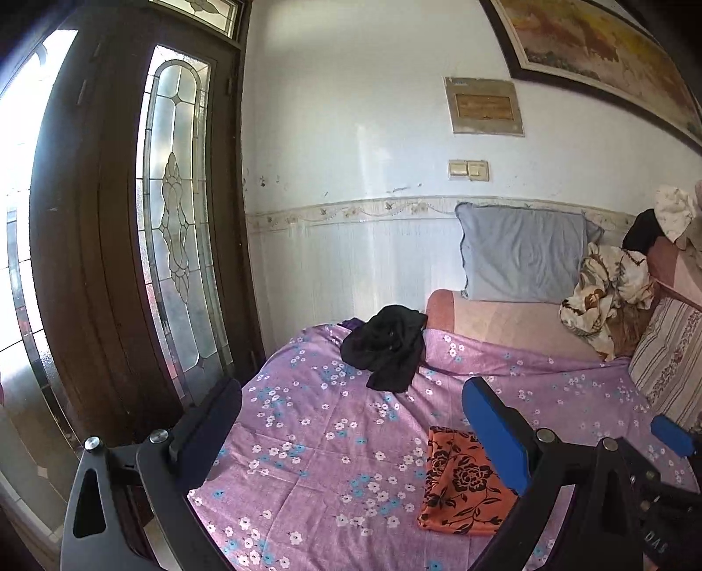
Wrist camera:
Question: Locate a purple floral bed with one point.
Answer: (307, 439)

